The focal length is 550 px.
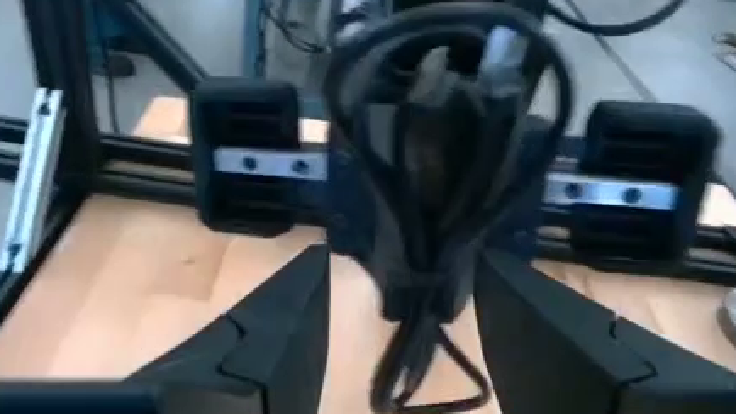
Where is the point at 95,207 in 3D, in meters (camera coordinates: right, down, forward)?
(-0.254, 0.001, 0.509)

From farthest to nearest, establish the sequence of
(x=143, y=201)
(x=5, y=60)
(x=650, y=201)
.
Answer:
(x=5, y=60) > (x=143, y=201) > (x=650, y=201)

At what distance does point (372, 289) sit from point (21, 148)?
0.371 meters

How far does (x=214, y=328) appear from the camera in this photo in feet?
0.236

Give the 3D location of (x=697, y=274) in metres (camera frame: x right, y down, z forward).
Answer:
(0.336, 0.068, 0.575)

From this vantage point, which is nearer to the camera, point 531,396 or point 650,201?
point 531,396

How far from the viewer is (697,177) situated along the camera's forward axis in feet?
0.645

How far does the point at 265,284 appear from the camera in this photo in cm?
8.7

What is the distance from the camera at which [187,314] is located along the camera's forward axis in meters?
0.439

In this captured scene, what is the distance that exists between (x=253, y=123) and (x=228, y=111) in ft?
0.036

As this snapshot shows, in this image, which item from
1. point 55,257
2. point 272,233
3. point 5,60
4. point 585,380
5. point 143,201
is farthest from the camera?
point 5,60

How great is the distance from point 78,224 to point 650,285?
21.59 inches

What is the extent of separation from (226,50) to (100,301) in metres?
2.190

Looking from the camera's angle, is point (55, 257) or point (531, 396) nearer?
point (531, 396)

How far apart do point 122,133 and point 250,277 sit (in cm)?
23.8

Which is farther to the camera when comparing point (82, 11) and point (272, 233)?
point (82, 11)

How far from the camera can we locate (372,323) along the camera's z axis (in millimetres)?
466

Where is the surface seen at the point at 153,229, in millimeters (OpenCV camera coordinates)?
(-196, 21, 501)

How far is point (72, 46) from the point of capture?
0.431 metres

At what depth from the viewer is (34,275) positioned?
0.443m

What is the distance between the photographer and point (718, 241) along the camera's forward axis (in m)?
0.603

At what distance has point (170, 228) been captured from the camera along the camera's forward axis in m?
0.506

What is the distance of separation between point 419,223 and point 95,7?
1.383 ft
